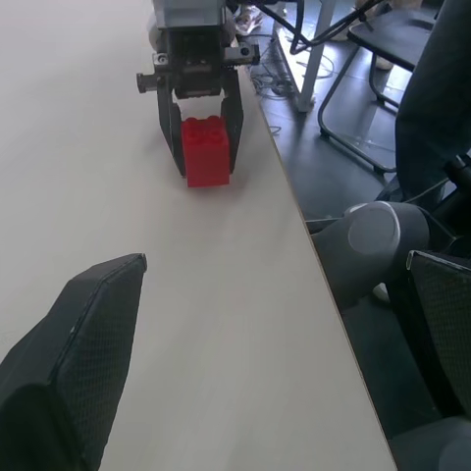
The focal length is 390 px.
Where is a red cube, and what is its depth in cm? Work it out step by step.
Location: (203, 136)
Opposite edges: (203, 119), (209, 186)
Size in the image = sqrt((209 - 203)^2 + (186 - 119)^2) = 67 px
True size ≈ 4.5 cm
Distance = focal length * true size / size in the image = 390 * 4.5 / 67 = 26.2 cm
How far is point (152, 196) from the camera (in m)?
0.266
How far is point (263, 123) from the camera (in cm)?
31.9
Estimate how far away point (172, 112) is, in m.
0.263
